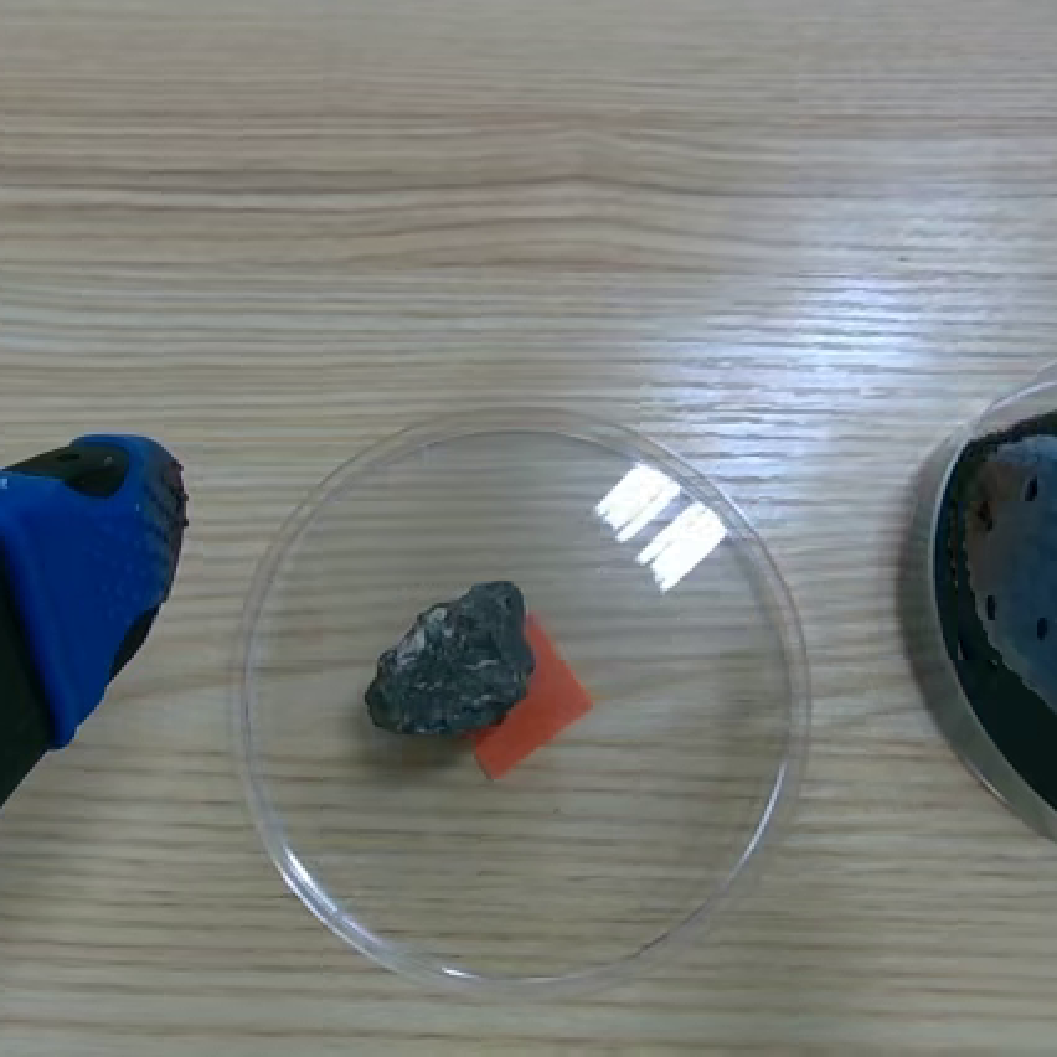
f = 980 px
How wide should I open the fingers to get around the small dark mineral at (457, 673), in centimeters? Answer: 3
